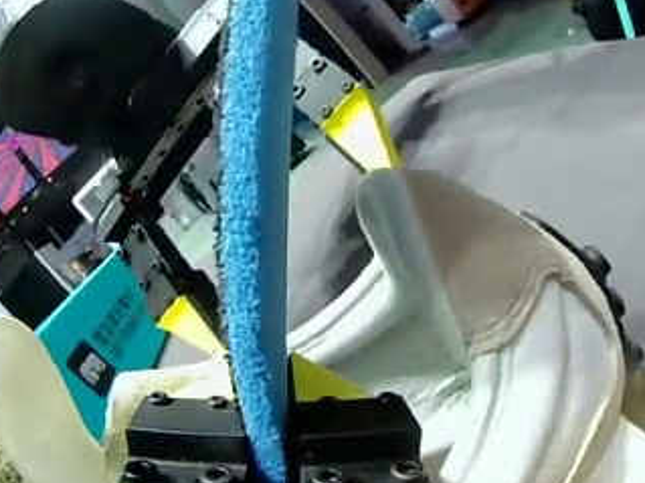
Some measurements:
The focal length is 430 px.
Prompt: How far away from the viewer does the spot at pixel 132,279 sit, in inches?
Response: 24 inches

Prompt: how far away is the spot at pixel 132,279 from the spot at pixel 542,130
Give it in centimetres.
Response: 57 centimetres

